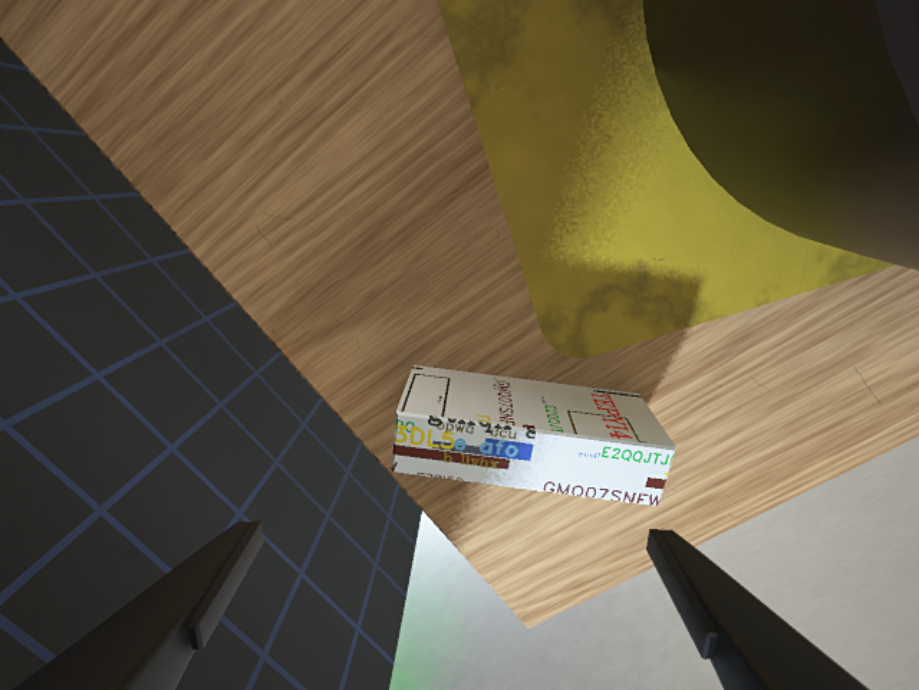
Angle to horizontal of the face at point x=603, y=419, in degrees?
90
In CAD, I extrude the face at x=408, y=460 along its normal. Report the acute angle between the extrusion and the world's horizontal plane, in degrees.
90
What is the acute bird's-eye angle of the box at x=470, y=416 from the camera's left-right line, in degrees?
7
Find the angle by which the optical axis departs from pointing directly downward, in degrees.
20
